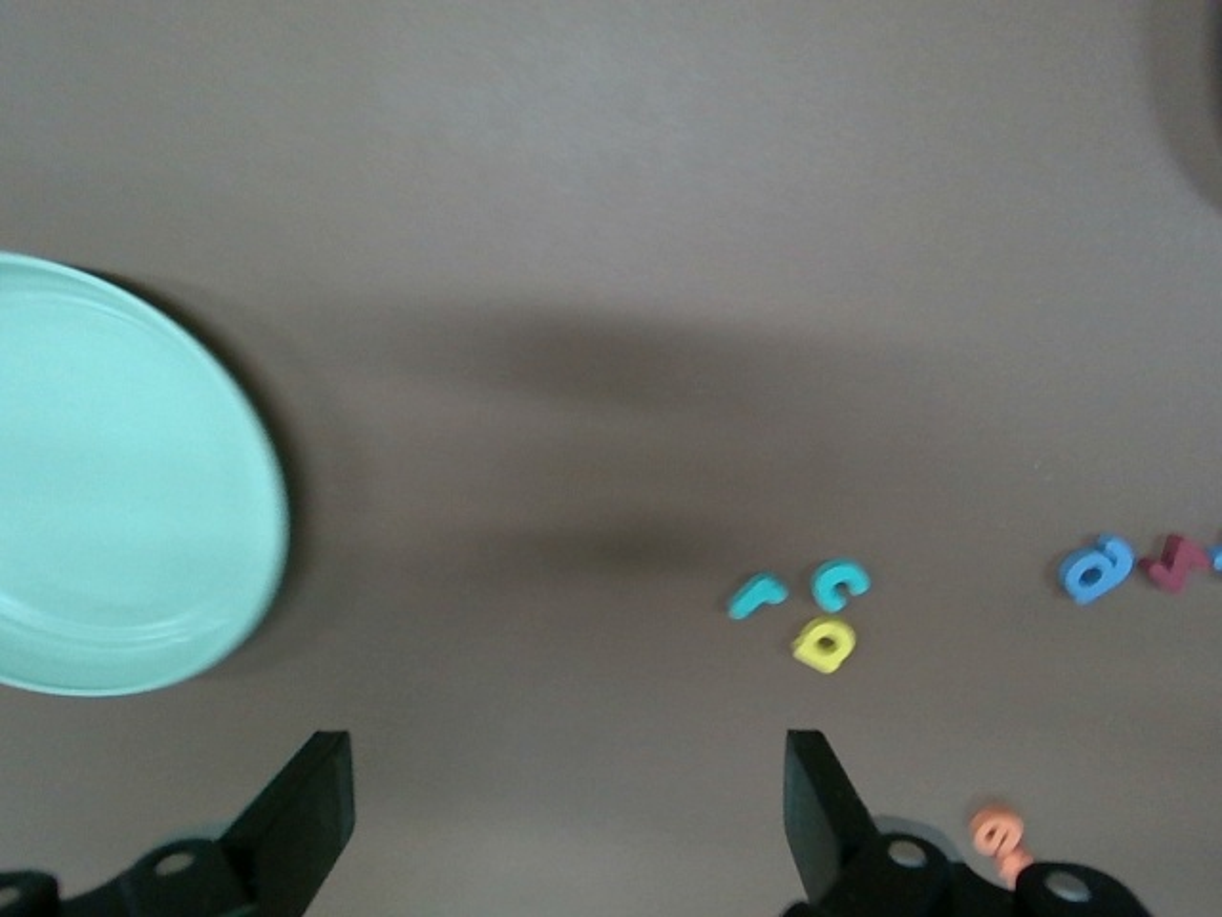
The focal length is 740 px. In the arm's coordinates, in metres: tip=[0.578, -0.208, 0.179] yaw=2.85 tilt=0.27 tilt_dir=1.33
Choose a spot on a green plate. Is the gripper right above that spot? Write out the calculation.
Green plate: at (142, 482)
Going straight down, the gripper lands at: (587, 463)
Offset right in the picture ≈ -0.201 m
Offset up in the picture ≈ -0.002 m
Picture right, in the arm's axes = (cos(yaw), sin(yaw)) = (cos(2.85), sin(2.85)) = (-0.958, 0.287)
Picture up, in the arm's axes = (-sin(yaw), cos(yaw)) = (-0.287, -0.958)
Move = offset right · picture right + offset up · picture up = -0.201 · (-0.958, 0.287) + (-0.002) · (-0.287, -0.958) = (0.193, -0.056) m
New position = tip + move = (0.578, -0.208) + (0.193, -0.056) = (0.771, -0.264) m
Distance to move = √(0.193² + (-0.056)²) = 0.201 m
Lined up (within 0.02 m)? 0.201 ≥ 0.02, so no
